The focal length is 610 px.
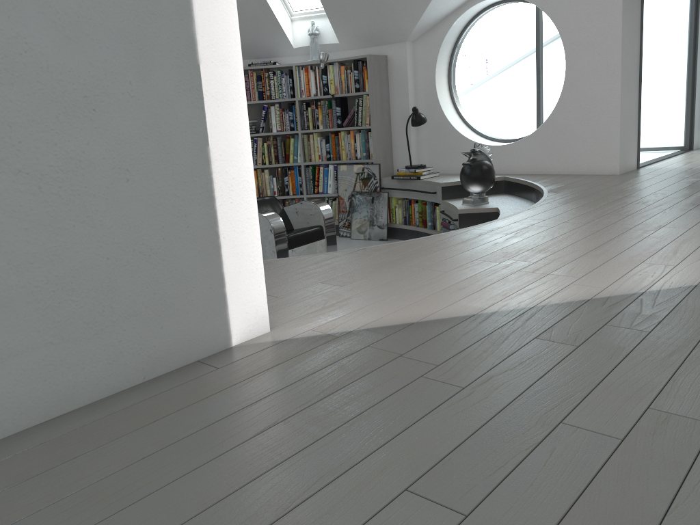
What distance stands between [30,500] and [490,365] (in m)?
1.12

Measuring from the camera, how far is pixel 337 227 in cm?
734

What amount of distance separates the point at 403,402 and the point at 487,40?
3718 cm

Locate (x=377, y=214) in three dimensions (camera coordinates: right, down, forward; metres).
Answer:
(0.31, -0.34, 6.88)

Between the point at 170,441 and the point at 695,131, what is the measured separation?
8077 millimetres

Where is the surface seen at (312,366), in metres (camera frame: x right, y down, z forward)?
(-0.11, 0.35, 1.72)

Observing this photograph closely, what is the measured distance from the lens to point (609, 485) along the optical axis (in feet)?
3.60

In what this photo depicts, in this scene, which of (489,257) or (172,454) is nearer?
(172,454)

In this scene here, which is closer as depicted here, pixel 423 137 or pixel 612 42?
pixel 612 42

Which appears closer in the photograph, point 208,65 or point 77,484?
point 77,484

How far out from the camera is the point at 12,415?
145 centimetres

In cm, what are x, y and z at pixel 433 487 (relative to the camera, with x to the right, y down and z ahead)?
(15, 45, 113)

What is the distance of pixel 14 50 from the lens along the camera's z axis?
1.39 metres

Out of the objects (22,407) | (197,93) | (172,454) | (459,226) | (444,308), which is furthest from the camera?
(459,226)

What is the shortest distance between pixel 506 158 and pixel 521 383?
201 inches

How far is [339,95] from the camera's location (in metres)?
6.96

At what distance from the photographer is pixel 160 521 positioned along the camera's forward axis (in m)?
1.09

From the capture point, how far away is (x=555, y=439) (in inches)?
49.5

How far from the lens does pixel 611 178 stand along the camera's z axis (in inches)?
212

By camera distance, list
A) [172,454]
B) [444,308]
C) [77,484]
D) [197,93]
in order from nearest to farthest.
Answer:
[77,484] < [172,454] < [197,93] < [444,308]

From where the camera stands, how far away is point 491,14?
35.3 metres

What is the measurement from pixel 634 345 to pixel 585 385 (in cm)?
32

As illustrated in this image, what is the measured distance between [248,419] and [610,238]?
229 centimetres
